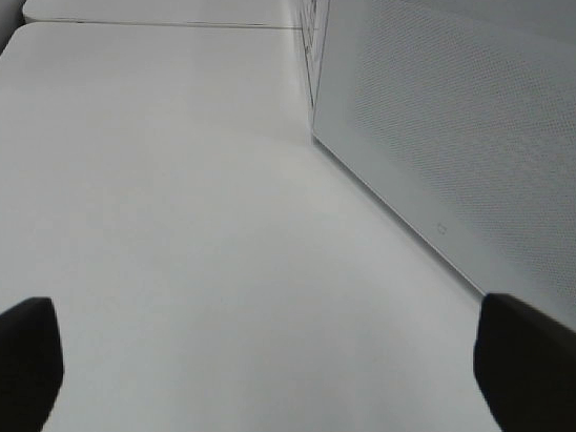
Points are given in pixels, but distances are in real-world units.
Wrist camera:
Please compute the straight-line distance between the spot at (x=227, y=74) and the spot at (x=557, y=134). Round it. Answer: 39 cm
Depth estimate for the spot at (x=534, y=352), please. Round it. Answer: 10 cm
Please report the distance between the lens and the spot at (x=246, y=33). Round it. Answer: 66 cm
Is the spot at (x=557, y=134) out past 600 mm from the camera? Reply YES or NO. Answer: NO
